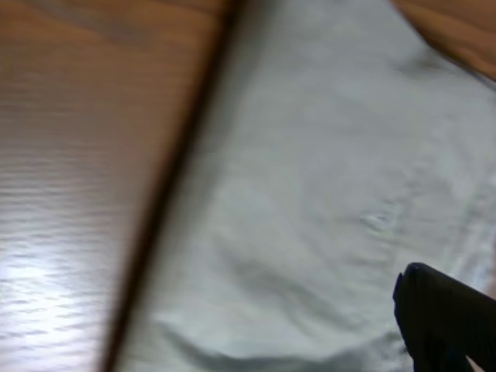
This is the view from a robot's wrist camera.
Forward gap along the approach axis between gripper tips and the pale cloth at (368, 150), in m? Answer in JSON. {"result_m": 0.157}
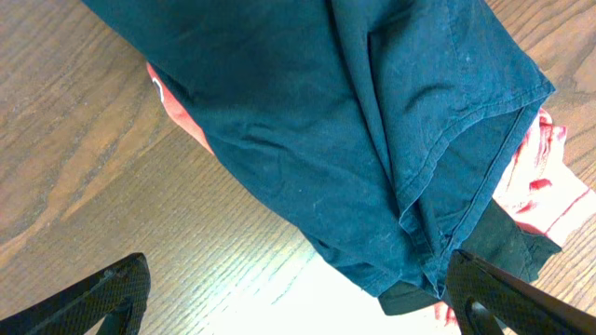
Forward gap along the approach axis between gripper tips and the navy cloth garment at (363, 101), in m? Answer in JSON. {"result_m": 0.142}
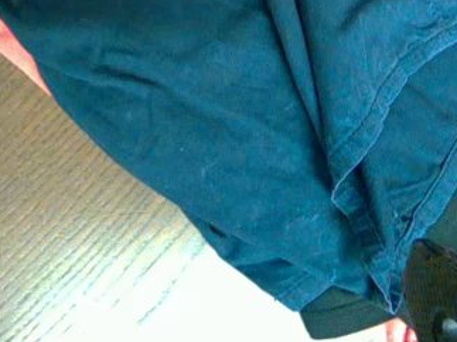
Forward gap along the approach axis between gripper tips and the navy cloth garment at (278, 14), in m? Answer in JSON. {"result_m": 0.142}
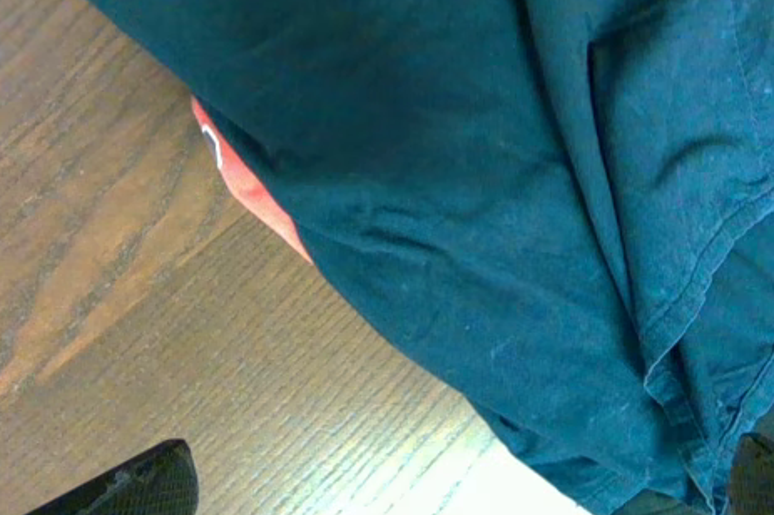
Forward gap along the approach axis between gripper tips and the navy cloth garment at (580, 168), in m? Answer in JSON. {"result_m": 0.143}
